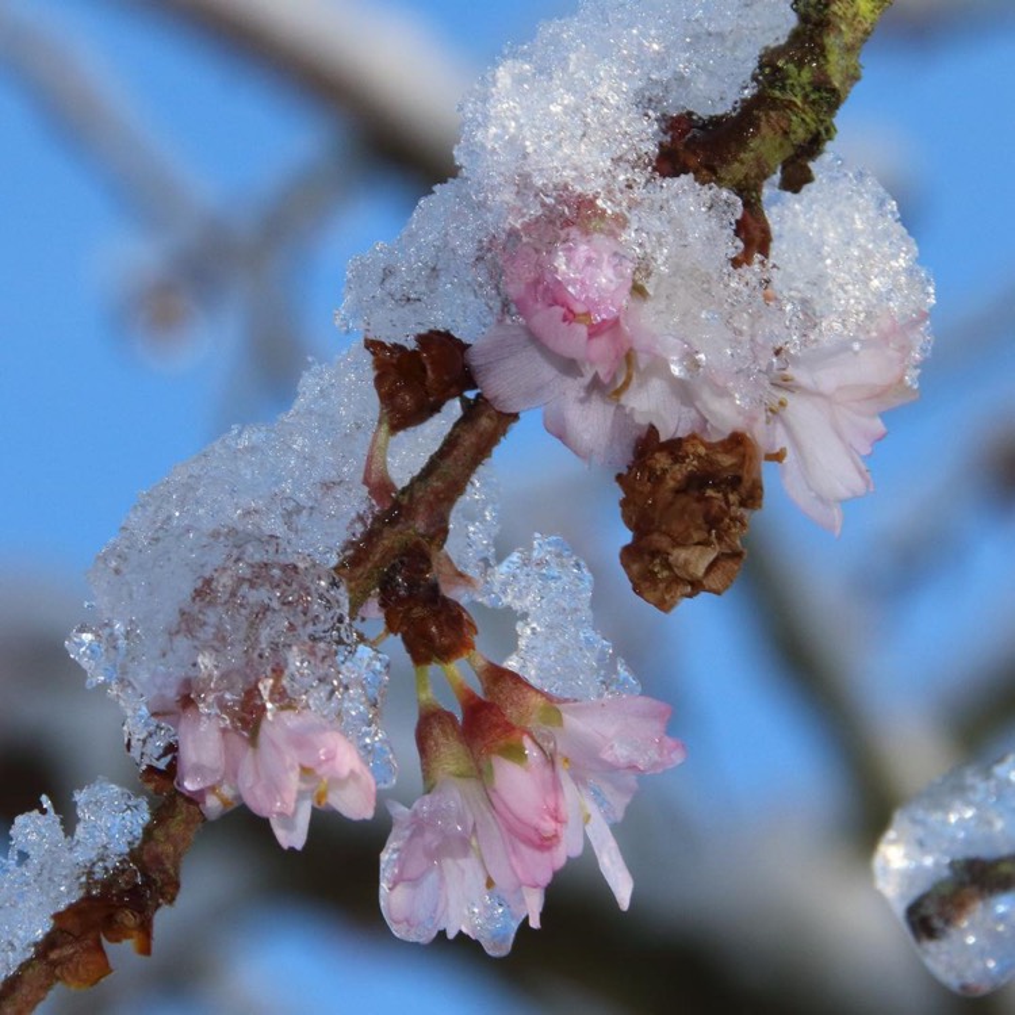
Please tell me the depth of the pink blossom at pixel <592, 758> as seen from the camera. Maybe 16.0 cm.
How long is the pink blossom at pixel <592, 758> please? close to 2.2 cm
